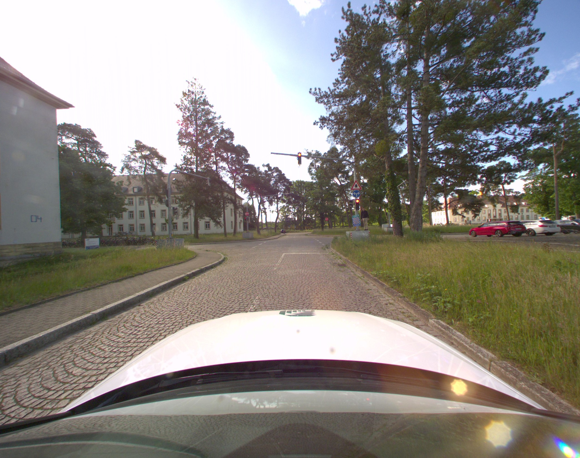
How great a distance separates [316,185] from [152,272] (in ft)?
141

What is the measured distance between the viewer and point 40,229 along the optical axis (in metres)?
15.9

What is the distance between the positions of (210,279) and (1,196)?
57.8 feet

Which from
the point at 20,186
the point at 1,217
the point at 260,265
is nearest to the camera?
the point at 260,265

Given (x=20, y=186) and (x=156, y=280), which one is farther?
(x=20, y=186)

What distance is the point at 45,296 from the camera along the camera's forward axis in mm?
4893

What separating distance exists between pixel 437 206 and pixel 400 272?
81.4 m

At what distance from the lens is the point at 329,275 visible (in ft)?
23.0

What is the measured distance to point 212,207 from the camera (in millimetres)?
30989

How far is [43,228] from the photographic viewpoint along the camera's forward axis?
1608 centimetres

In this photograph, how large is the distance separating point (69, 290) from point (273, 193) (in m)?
34.3

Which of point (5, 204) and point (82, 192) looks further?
point (82, 192)

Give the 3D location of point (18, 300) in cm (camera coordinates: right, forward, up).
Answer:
(-591, 465, -154)

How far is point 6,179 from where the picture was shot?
14077 millimetres

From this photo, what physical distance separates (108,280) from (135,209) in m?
63.4

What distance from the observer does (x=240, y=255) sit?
13.8 m

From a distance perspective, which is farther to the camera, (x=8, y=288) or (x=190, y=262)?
(x=190, y=262)

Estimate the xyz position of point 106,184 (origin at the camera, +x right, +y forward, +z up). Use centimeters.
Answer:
(-2466, 2858, 557)

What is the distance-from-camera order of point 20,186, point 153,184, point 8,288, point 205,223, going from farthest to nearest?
point 205,223 > point 153,184 > point 20,186 > point 8,288

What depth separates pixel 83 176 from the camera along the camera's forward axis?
99.3ft

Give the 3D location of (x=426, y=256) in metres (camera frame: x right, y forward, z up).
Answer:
(3.67, 6.03, -0.80)

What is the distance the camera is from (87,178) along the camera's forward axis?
1091 inches

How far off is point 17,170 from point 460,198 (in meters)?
51.8
